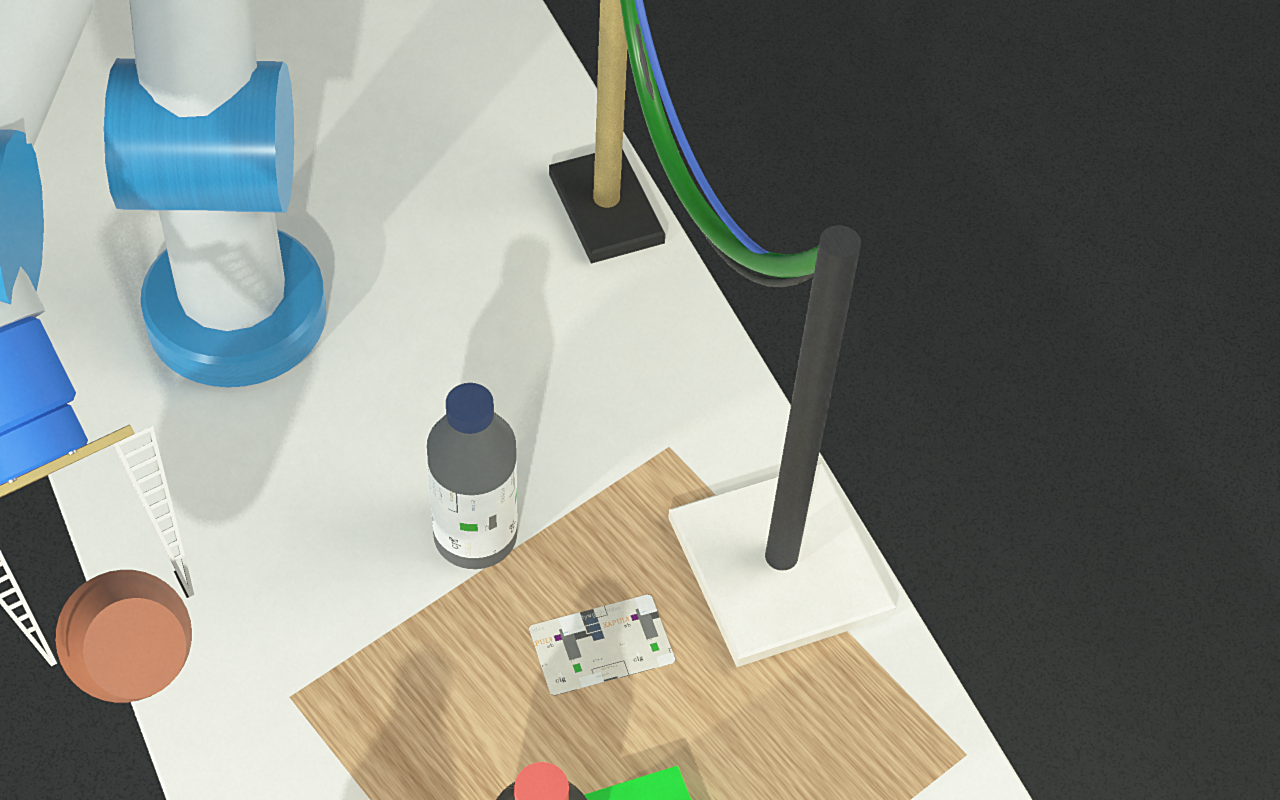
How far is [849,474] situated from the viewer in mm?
2380

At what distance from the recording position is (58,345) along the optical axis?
1.512 m

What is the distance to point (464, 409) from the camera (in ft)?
4.281

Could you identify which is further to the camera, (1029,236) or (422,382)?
(1029,236)

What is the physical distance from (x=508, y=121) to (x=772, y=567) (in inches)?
17.89

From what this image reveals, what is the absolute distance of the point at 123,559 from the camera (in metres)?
1.413

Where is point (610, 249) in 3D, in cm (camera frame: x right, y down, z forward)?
(-2.2, -11.2, 156.8)

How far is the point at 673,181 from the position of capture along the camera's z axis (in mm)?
1392

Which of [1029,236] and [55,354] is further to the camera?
[1029,236]

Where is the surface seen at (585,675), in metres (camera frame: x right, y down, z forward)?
(-0.036, 0.180, 1.376)

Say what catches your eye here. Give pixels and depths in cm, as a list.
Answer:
- bottle (472, 480): 133.0 cm
- cup (123, 636): 109.4 cm

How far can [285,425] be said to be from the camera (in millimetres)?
1481

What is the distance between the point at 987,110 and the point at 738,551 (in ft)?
4.696

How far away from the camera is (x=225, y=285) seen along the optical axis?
4.731 feet

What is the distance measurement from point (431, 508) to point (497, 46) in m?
0.471

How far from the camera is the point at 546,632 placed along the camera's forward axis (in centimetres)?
139.3

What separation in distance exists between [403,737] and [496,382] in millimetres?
285
